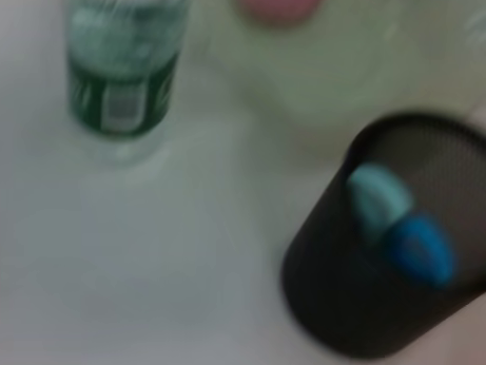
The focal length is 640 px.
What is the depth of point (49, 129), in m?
0.391
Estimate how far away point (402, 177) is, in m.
0.299
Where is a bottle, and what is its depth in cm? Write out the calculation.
Position in the image: (122, 35)
Endpoints: (64, 31), (185, 31)
Span in pixels = 185 - 64 = 121 px
Physical span ~ 5.7 cm
Depth = focal length * physical span / span in pixels = 640 * 5.7 / 121 = 30.1 cm
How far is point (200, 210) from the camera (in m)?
0.373
